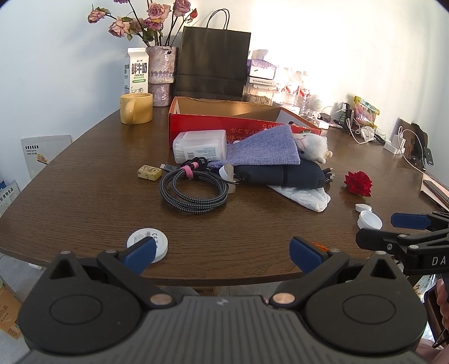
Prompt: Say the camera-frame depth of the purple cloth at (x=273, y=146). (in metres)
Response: Roughly 0.335 m from the viewpoint.

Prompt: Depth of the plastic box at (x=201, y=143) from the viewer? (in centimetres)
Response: I'd estimate 32.4 cm.

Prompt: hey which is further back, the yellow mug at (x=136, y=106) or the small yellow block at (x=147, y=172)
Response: The yellow mug is farther.

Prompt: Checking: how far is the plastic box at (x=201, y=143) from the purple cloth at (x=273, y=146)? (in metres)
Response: Roughly 0.118 m.

